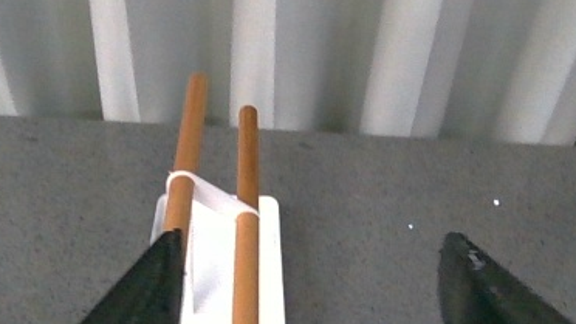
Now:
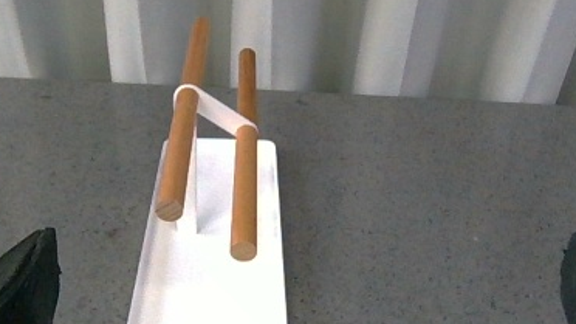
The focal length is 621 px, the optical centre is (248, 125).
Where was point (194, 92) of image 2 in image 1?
[189, 180]
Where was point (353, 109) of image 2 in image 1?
[361, 153]
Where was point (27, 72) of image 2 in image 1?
[12, 109]
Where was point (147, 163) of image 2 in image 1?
[140, 223]
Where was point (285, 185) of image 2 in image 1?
[289, 250]
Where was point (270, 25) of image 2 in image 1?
[272, 65]
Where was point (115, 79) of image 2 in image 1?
[107, 118]
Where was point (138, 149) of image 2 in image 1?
[131, 205]
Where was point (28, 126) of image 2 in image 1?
[13, 176]
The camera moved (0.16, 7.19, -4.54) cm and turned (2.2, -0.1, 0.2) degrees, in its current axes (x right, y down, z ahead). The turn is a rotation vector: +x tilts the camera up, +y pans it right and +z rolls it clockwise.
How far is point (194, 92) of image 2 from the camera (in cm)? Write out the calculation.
In image 1: (189, 180)
Lens distortion: small
With the camera's turn undone = (189, 180) rotated by (-2.2, 0.1, -0.2) degrees = (190, 204)
Disparity in y = 204 − 92 = 112 px
Pixels from centre = 204 − 125 = 79 px
Depth = (focal length × move down − pixels from centre × move ahead) ÷ disparity = (621 × 7.19 − 79 × (-4.54)) ÷ 112 = (4464.99 − (-358.66)) ÷ 112 = 4823.65 ÷ 112 = 43.1 cm
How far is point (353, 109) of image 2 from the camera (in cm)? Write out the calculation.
In image 1: (361, 153)
Lens distortion: small
With the camera's turn undone = (361, 153) rotated by (-2.2, 0.1, -0.2) degrees = (363, 177)
Disparity in y = 177 − 109 = 68 px
Pixels from centre = 177 − 125 = 52 px
Depth = (focal length × move down − pixels from centre × move ahead) ÷ disparity = (621 × 7.19 − 52 × (-4.54)) ÷ 68 = (4464.99 − (-236.08)) ÷ 68 = 4701.07 ÷ 68 = 69.1 cm
